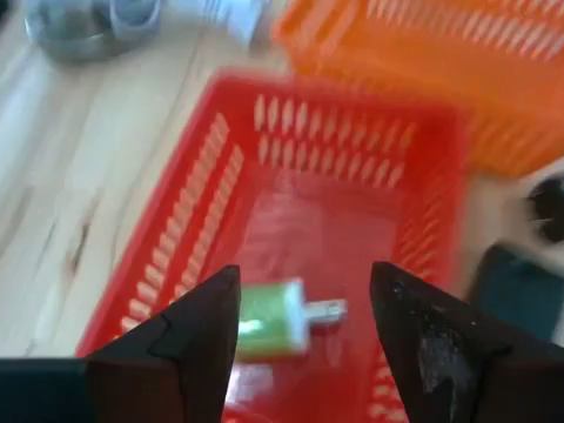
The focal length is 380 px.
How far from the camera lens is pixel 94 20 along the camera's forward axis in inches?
10.05

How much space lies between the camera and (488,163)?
196 millimetres

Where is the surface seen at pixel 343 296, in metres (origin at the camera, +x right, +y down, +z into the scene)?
(0.029, 0.040, 0.178)

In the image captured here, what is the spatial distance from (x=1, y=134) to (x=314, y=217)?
0.22m

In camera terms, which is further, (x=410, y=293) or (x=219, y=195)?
(x=219, y=195)

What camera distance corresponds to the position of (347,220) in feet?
0.64

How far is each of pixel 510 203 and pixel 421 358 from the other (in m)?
0.15

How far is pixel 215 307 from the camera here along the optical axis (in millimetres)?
76

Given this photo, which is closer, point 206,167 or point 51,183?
point 206,167

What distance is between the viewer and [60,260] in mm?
204

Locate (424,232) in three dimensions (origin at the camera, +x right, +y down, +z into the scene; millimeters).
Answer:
(58, 8, 156)

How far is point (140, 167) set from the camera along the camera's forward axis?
226 mm

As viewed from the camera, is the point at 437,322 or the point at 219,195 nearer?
the point at 437,322

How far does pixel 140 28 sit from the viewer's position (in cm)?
26.2

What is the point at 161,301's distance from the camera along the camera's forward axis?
15.9 centimetres

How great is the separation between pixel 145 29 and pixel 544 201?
0.27m

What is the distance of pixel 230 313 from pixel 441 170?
4.43 inches

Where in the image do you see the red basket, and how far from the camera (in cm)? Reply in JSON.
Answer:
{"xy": [167, 270], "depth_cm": 16.0}
